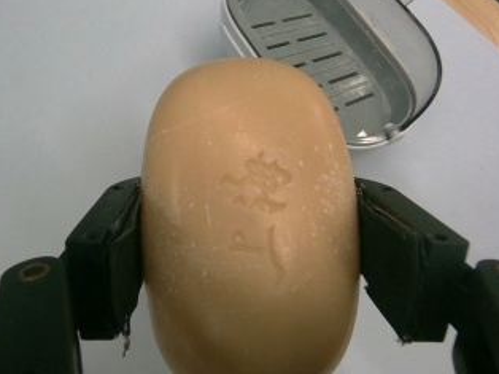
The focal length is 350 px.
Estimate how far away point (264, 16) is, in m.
0.212
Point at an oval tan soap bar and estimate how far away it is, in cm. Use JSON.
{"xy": [250, 244], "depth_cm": 7.3}
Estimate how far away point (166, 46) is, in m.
0.241
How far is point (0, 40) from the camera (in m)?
0.237
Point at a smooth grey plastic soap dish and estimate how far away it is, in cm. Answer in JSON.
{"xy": [348, 35], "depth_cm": 21.1}
